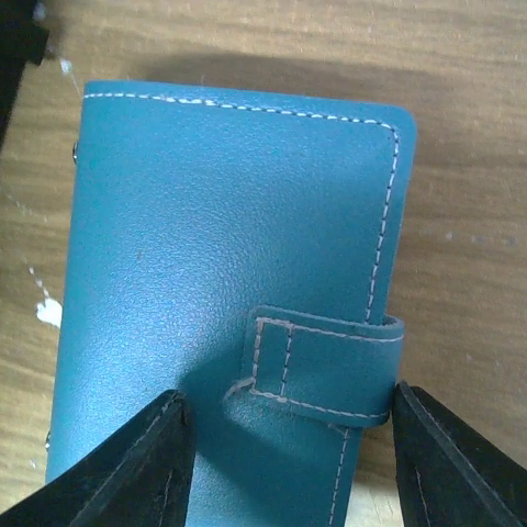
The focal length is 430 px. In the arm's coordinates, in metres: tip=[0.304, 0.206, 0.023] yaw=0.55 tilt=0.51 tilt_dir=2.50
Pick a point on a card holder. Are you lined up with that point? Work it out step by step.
Card holder: at (237, 214)
Where the gripper would land: (293, 412)
Error right in the picture ≈ -0.010 m
Error up in the picture ≈ 0.043 m
Picture right, in the arm's axes = (cos(yaw), sin(yaw)) = (cos(0.55), sin(0.55)) = (0.853, 0.523)
Picture up, in the arm's axes = (-sin(yaw), cos(yaw)) = (-0.523, 0.853)
Move = error right * picture right + error up * picture up = -0.010 * (0.853, 0.523) + 0.043 * (-0.523, 0.853) = (-0.031, 0.031) m
New position = tip + move = (0.304, 0.206) + (-0.031, 0.031) = (0.273, 0.237) m
Length of the move = sqrt((-0.031)^2 + 0.031^2) = 0.044 m
Lined up (within 0.02 m)? 0.044 >= 0.02, so no
